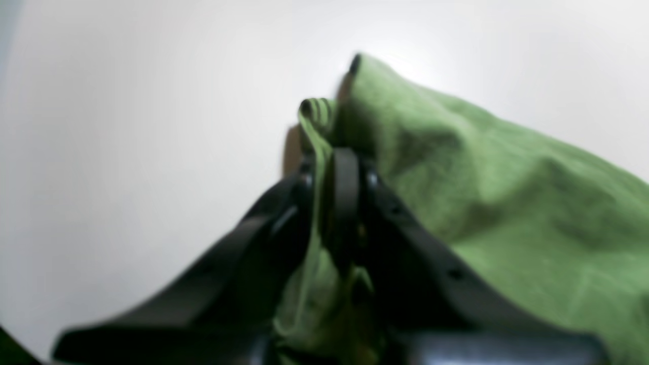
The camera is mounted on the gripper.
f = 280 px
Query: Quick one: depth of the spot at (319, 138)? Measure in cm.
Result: 12.5
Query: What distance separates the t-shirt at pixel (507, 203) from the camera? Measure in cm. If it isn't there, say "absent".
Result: 13.6
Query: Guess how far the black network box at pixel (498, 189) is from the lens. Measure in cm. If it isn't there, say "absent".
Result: absent
